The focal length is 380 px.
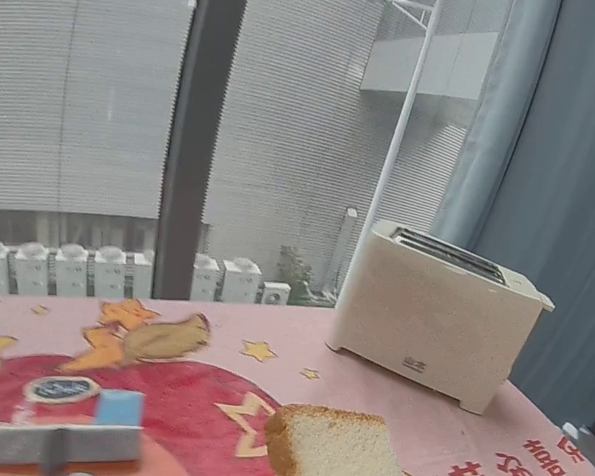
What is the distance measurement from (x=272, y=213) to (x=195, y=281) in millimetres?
233

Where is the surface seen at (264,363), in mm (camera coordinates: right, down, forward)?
(-38, 141, 406)

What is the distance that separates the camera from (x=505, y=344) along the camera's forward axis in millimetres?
393

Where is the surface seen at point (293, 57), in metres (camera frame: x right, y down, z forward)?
(-0.006, -0.371, 0.763)

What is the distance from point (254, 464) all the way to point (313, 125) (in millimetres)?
710

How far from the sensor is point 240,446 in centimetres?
28.2

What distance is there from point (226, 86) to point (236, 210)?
0.271 metres

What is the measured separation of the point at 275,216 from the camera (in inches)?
34.57

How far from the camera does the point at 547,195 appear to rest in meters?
0.748

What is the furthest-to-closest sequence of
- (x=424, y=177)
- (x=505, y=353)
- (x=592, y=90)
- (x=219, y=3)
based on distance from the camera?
(x=424, y=177)
(x=592, y=90)
(x=219, y=3)
(x=505, y=353)

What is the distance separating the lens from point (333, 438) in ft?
0.293

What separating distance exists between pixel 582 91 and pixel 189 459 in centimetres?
95.4

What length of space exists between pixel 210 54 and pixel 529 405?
0.765 m

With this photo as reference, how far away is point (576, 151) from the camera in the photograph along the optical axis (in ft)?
2.359

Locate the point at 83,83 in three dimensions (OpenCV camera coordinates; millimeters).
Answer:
(-426, -336, 709)

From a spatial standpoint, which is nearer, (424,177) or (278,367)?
(278,367)

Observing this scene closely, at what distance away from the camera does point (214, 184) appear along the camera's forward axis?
2.625ft

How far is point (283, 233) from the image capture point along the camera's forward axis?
2.958 ft

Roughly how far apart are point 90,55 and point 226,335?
2.130 feet

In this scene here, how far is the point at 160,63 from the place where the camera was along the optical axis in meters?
0.751

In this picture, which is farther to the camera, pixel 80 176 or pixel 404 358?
pixel 80 176

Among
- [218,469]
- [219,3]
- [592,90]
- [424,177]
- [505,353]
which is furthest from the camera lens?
[424,177]

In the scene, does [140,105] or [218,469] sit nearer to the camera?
[218,469]
